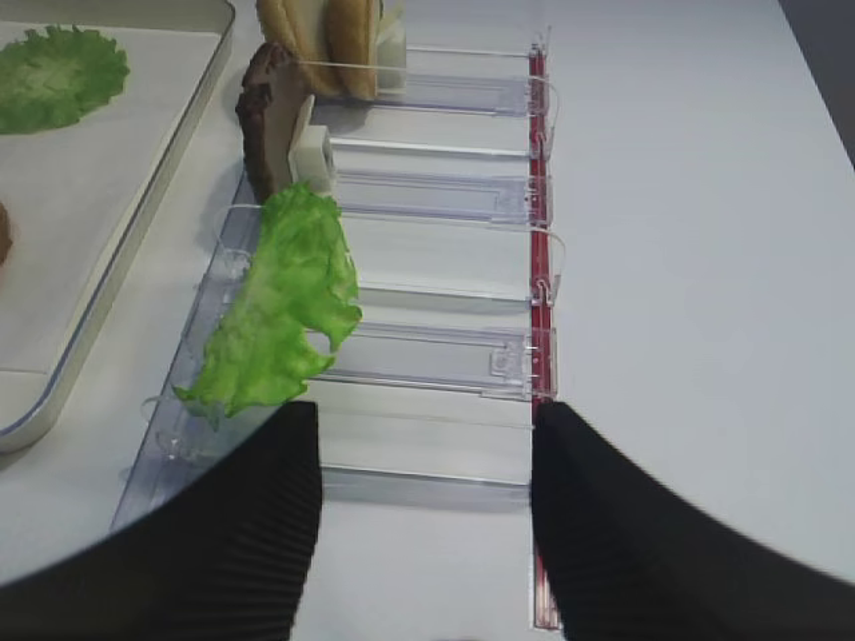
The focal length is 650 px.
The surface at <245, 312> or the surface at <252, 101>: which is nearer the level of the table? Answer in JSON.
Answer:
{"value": "surface at <245, 312>"}
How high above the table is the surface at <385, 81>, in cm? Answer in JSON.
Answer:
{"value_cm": 2.1}
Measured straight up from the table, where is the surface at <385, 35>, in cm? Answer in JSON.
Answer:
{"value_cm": 5.4}
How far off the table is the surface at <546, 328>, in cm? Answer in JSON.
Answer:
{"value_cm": 0.0}
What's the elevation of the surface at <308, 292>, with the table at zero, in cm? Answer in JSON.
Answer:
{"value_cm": 7.5}
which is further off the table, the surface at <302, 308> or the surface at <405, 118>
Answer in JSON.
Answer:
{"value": "surface at <302, 308>"}
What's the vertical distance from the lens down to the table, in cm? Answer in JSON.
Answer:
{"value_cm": 28.6}
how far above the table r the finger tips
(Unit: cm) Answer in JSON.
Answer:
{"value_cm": 17.2}
